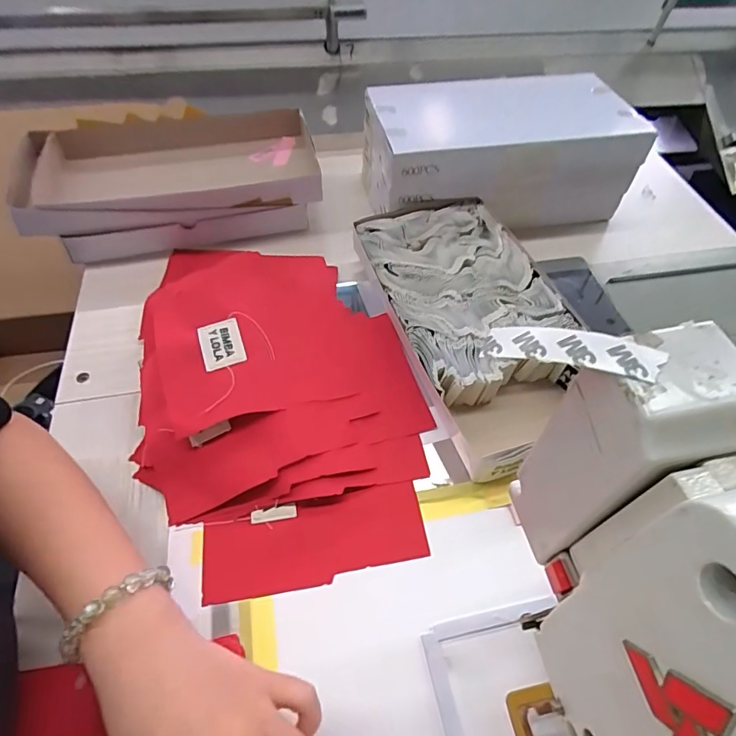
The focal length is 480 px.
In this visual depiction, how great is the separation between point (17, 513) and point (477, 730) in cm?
30.4

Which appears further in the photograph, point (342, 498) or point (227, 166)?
point (227, 166)

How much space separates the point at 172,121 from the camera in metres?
0.61

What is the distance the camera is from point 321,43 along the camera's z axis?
1.08 metres

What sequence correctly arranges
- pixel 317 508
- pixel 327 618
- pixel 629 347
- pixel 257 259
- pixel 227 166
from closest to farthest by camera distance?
pixel 629 347, pixel 327 618, pixel 317 508, pixel 257 259, pixel 227 166

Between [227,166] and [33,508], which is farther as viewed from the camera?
[227,166]

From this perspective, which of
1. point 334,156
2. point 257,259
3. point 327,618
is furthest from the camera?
point 334,156

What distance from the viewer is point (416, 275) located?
492 mm

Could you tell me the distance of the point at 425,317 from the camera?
0.46 metres

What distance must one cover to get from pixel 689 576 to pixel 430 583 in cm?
24.0

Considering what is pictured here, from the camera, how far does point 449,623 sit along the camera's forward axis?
33.1cm

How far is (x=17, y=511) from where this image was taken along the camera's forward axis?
27.3cm

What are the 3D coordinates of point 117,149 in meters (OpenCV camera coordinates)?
(-0.323, -0.282, 0.619)

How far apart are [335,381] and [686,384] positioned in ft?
1.02

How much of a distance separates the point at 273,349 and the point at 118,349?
181mm

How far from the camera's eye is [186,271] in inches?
21.53

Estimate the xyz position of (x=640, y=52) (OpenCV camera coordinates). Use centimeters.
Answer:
(65.9, -76.5, 116.3)

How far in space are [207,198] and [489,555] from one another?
46.3cm

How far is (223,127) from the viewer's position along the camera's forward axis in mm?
629

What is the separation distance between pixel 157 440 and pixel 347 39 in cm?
102.0

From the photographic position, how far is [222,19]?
0.91 meters

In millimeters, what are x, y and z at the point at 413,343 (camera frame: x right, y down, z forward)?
(42, -22, 439)
